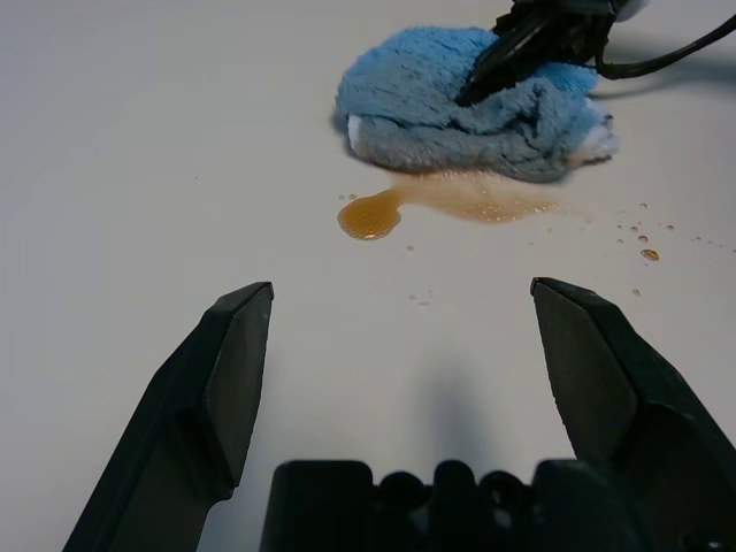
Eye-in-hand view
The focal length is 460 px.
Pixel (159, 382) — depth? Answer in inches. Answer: 3.2 inches
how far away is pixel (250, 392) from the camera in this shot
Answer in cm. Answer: 10.2 centimeters
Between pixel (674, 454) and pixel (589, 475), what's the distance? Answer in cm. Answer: 2.2 centimeters
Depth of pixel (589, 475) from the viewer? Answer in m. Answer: 0.061 meters
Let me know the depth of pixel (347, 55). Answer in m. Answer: 0.350 meters
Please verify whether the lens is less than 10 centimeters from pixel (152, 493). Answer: yes
